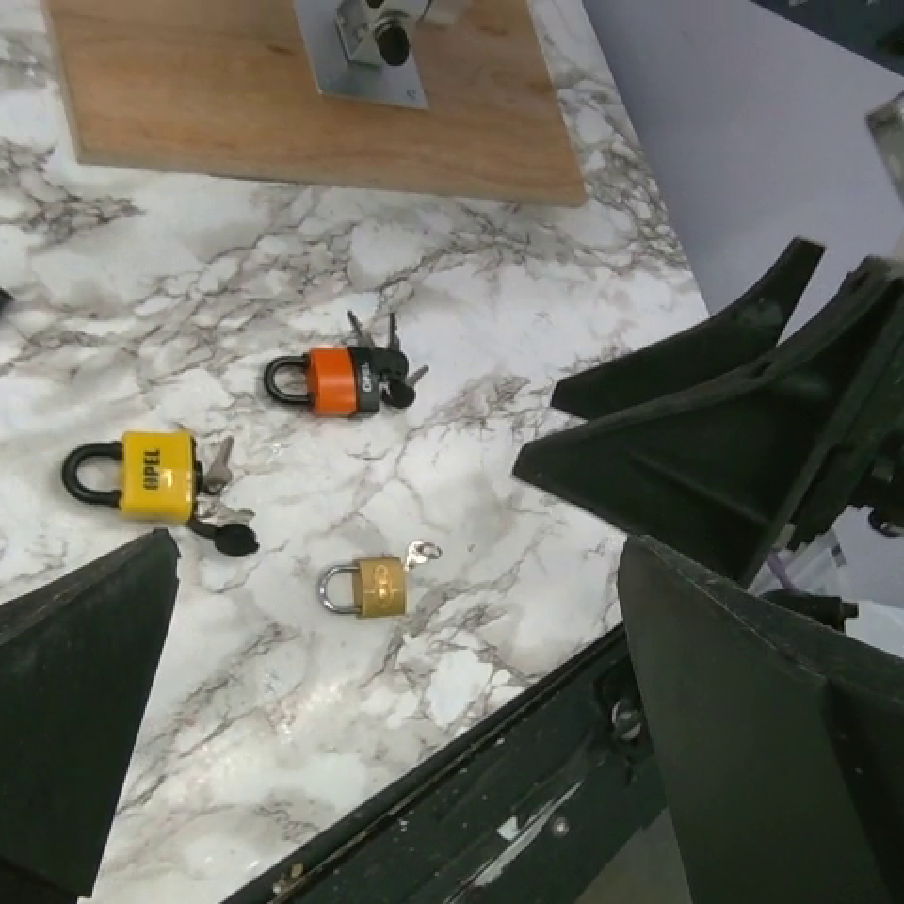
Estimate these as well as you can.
From the hand's current position, the padlock at [379, 579] is to the left.
From the fingertips, the distance to the small key at [420, 550] comes to 350 millimeters.
